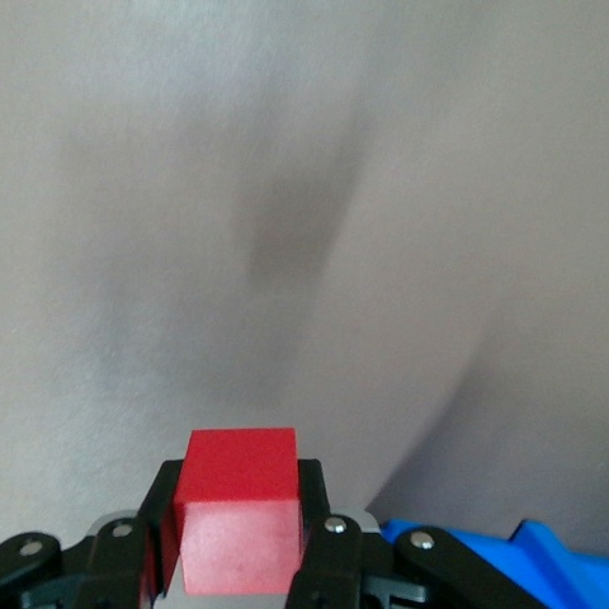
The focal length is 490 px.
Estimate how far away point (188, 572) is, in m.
0.14
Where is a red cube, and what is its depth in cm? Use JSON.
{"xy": [239, 528], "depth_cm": 13.5}
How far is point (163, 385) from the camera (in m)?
0.26
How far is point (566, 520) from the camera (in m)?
0.34
